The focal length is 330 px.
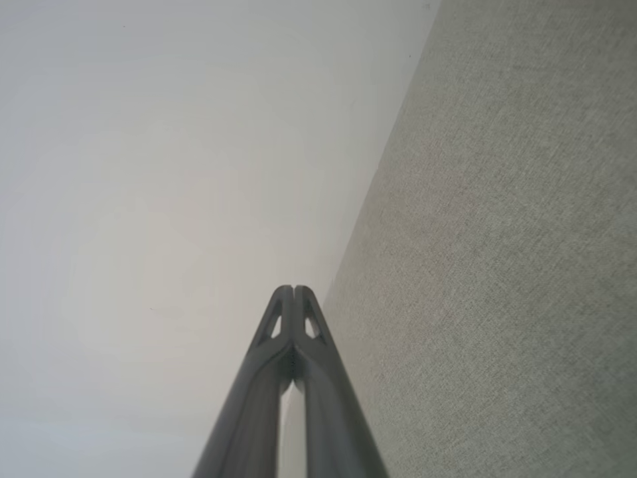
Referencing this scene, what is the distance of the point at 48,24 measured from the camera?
414 mm

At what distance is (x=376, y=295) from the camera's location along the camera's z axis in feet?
1.064

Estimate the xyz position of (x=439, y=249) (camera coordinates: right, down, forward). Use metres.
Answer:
(0.084, 0.007, 0.236)

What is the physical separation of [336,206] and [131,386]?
2.130ft

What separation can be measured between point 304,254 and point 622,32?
56.1 centimetres

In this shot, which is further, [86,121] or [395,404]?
[86,121]

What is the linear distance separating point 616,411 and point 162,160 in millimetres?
592

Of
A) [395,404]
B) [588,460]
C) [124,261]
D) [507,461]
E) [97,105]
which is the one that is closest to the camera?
[588,460]

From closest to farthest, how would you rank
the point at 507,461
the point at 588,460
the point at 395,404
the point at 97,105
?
1. the point at 588,460
2. the point at 507,461
3. the point at 395,404
4. the point at 97,105

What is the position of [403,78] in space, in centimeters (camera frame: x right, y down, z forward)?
(13.4, -25.5, 53.0)

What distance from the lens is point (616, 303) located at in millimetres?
129

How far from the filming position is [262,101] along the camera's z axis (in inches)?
20.54

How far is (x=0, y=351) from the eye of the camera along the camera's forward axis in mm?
649

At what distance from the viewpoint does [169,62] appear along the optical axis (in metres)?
0.473

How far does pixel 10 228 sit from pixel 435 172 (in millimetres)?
704

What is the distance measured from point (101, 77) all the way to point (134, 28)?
0.089 metres

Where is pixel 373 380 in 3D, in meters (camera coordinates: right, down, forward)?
(0.049, 0.127, 0.298)

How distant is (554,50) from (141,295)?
69.8 cm

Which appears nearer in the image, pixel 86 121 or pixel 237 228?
pixel 86 121

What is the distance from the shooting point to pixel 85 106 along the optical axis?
0.473m

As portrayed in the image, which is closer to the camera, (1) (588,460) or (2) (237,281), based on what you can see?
(1) (588,460)

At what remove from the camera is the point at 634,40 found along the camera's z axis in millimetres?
136

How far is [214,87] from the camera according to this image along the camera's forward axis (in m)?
0.500
